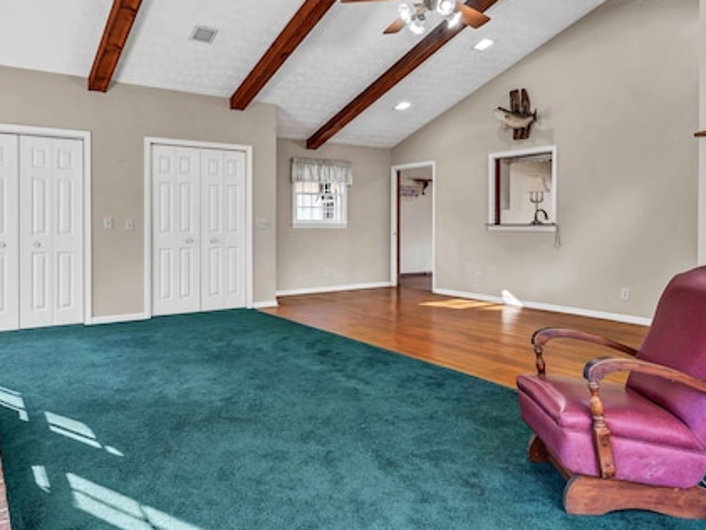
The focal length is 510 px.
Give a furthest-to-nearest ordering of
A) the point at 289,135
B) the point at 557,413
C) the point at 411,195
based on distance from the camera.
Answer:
the point at 411,195
the point at 289,135
the point at 557,413

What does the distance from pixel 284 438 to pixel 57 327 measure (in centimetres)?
377

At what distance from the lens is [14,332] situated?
16.4 ft

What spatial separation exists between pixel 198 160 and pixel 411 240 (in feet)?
17.1

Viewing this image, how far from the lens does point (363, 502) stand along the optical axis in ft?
6.88

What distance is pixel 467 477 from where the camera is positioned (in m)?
2.31

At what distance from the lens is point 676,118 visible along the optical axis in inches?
202

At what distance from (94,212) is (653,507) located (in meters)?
5.42

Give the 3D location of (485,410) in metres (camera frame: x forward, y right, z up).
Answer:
(3.07, 0.77, -0.84)

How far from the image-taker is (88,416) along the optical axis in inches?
115

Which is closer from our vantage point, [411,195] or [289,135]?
[289,135]

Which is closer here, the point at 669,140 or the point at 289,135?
the point at 669,140

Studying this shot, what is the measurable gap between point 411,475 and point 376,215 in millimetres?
6702

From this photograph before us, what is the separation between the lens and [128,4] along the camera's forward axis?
13.5 feet

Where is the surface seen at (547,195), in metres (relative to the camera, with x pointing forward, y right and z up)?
(6.64, 2.51, 0.91)

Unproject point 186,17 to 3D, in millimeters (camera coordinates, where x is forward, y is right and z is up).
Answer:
(4676, -1585, 2361)

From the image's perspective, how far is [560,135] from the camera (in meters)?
6.11

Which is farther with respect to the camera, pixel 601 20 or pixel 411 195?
pixel 411 195

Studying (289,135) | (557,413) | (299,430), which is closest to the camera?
(557,413)

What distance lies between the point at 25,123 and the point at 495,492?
17.6ft

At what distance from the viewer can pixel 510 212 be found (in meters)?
7.06

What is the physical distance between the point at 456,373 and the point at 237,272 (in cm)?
361

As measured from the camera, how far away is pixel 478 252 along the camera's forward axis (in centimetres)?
728
